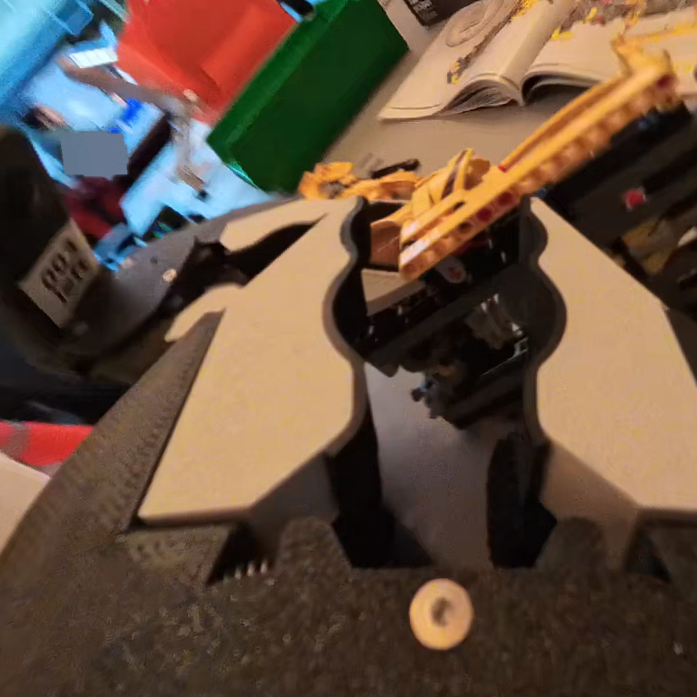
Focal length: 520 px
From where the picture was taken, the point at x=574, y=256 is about 9.8 centimeters away.
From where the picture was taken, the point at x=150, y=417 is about 8.4 centimeters away.
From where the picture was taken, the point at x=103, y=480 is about 7.7 centimeters away.
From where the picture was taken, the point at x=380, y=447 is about 33.3 centimeters away.
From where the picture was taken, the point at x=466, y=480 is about 27.1 centimeters away.
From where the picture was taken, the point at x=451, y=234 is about 16.2 centimeters away.
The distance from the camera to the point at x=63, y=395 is 119.6 centimeters.
